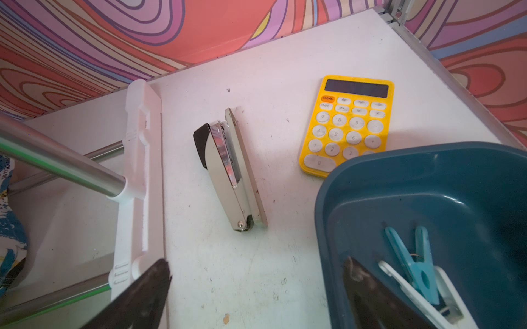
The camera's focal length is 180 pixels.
Estimate the camera's range to the yellow calculator at (x=346, y=134). Answer: approximately 0.220 meters
how far apart the yellow calculator at (x=346, y=134) and the stapler at (x=218, y=141) Answer: approximately 0.158 meters
What is the true length of the stapler at (x=218, y=141), not its size in pixels? Answer: approximately 0.141 meters
From this vantage point, how far off is the blue bin at (x=454, y=189)? Answer: approximately 0.172 meters
the stapler at (x=218, y=141) broader than 0.1 meters
Yes or no? Answer: no
